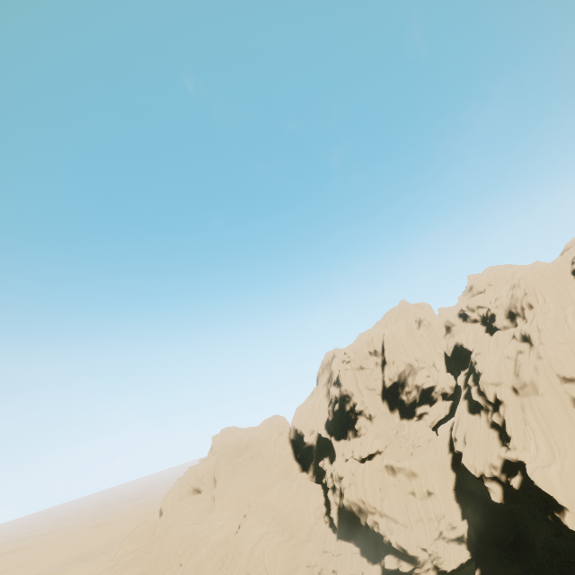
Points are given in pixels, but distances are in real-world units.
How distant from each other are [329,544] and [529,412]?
132 feet

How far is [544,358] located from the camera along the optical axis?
37.7m

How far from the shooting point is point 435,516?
42781 mm

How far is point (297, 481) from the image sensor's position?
208ft

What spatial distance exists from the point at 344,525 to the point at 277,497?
53.5 ft

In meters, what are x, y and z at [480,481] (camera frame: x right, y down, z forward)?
(27.82, 27.95, 41.50)

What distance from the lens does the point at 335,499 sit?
52.9 m

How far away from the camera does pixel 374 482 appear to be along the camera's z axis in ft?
156

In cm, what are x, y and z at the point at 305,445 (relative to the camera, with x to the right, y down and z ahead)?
(460, 3938, 7181)

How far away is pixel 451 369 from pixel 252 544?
52.5 meters

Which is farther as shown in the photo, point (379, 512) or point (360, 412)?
point (360, 412)

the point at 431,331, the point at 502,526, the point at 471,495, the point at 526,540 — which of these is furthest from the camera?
the point at 431,331

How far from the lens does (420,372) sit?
188ft

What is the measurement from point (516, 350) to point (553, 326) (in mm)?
6100

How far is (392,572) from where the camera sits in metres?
44.2

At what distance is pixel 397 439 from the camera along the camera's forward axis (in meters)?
53.7

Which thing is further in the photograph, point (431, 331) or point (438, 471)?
point (431, 331)

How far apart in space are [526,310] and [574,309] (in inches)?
231

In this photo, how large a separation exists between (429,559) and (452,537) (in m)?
4.93

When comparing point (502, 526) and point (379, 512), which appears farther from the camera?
point (379, 512)

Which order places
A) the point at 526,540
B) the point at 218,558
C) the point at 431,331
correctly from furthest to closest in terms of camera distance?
the point at 431,331, the point at 218,558, the point at 526,540

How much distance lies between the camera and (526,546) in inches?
1363

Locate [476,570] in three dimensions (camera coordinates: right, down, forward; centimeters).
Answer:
(2522, 3780, 3834)
